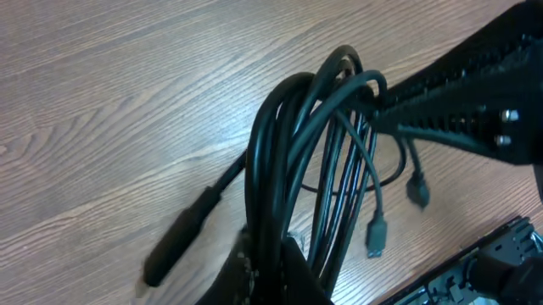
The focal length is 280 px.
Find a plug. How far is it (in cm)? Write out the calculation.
Location: (376, 234)
Endpoints: (374, 256), (378, 212)
Apparent span = √((378 - 374)² + (256 - 212)²) = 44 px
Physical span ≈ 7.8 cm
Distance from the camera = focal length × physical span / apparent span = 280 × 7.8 / 44 = 49.6 cm
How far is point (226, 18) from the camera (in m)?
0.458
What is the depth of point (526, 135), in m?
0.125
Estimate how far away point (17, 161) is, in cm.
39.2
